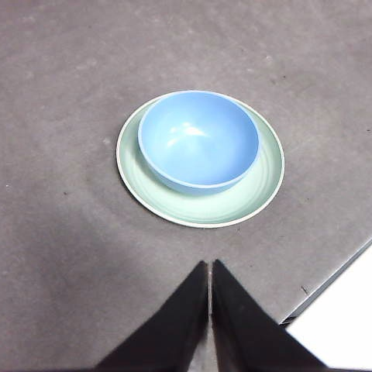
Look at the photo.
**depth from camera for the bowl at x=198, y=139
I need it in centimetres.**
44.7 cm

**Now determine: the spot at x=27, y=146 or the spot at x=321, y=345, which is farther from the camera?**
The spot at x=27, y=146

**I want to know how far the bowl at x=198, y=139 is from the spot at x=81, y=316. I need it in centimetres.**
24.0 cm

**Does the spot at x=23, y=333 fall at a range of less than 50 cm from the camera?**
Yes

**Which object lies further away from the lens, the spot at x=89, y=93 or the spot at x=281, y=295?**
The spot at x=89, y=93

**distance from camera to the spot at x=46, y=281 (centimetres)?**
35.3 cm

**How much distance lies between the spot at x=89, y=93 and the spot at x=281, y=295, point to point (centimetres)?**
35.3 cm

